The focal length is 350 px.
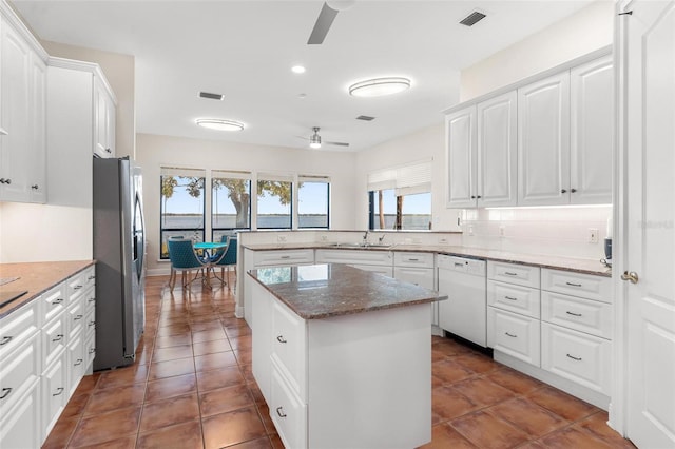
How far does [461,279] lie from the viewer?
3.24 meters

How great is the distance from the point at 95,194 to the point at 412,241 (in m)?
3.26

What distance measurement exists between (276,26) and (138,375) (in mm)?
3084

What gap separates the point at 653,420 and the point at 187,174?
24.7 ft

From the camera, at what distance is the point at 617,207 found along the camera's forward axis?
77.6 inches

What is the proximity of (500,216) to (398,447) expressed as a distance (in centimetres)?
262

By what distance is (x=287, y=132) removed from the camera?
264 inches

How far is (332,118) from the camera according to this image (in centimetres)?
579

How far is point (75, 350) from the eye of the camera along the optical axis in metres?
2.27

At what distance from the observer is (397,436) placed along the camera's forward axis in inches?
63.8

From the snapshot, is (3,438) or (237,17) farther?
(237,17)

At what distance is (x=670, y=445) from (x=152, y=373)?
125 inches

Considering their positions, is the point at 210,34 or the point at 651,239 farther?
the point at 210,34

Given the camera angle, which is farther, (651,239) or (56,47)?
(56,47)

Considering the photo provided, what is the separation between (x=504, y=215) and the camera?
11.5 feet

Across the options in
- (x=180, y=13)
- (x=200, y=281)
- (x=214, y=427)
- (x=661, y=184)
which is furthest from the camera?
(x=200, y=281)

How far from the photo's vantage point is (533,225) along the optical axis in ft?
10.5

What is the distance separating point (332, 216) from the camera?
8656 mm

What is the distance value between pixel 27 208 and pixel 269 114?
11.7ft

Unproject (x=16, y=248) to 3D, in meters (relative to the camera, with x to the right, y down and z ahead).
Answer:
(-2.43, 0.18, 2.63)

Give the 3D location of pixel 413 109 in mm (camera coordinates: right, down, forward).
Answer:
(1179, -1780, 5348)

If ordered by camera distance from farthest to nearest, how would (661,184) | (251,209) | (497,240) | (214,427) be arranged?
1. (251,209)
2. (497,240)
3. (214,427)
4. (661,184)

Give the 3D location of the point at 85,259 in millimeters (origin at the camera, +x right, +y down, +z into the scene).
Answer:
(-1954, 274, 2695)
